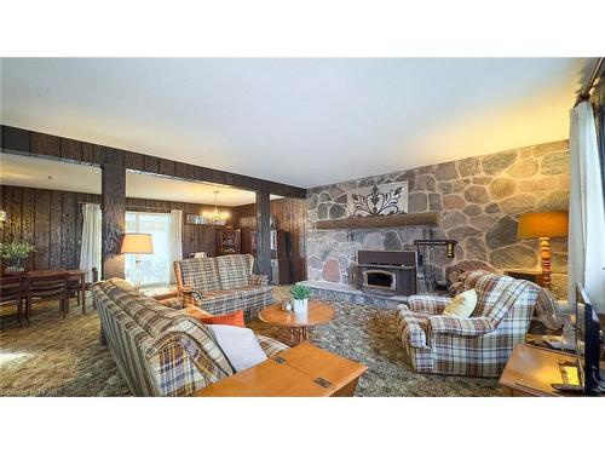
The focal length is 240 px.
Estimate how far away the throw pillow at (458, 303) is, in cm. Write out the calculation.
Opposite edges: (474, 288), (453, 317)
True size ≈ 31.6 cm
Size in the image = sqrt((474 - 453)^2 + (317 - 288)^2) = 36 px
Distance from the camera = focal length * true size / size in the image = 240 * 31.6 / 36 = 210.7 cm
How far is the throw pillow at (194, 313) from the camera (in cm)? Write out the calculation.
Opposite edges: (185, 306), (209, 318)
True size ≈ 29.1 cm
Size in the image = sqrt((209 - 185)^2 + (318 - 306)^2) = 27 px
Distance from the camera = focal length * true size / size in the image = 240 * 29.1 / 27 = 258.7 cm
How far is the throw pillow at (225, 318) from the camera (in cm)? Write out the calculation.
Opposite edges: (200, 318), (244, 318)
True size ≈ 29.7 cm
Size in the image = 244 - 200 = 44 px
Distance from the camera = focal length * true size / size in the image = 240 * 29.7 / 44 = 162.0 cm
